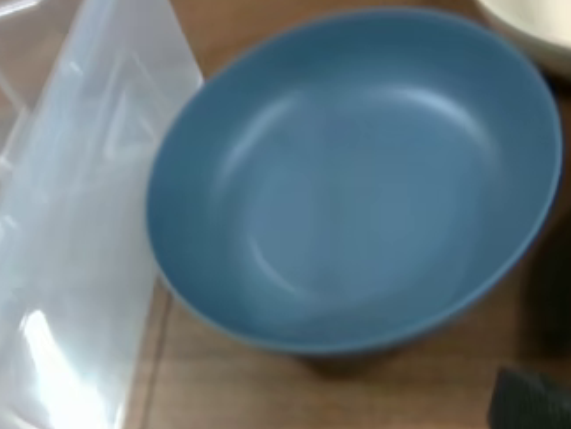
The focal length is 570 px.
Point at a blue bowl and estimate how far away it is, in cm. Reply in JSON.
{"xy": [362, 156], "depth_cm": 32.6}
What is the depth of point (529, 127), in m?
0.263
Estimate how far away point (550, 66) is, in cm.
28.9
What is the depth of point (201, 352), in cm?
29.3
